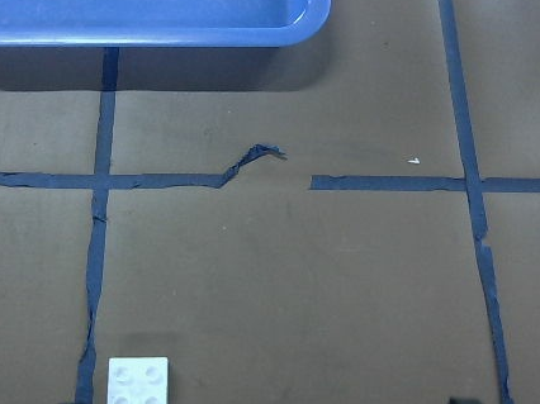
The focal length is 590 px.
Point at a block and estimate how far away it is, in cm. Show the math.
Position in the image: (137, 380)
Edge pixels: (108, 388), (166, 388)
Size in the image = 166 − 108 = 58 px
Actual size ≈ 3.1 cm
Distance = focal length × actual size / size in the image = 590 × 3.1 / 58 = 31.5 cm
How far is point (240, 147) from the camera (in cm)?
38.5
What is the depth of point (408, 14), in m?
0.420
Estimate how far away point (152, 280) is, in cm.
35.6
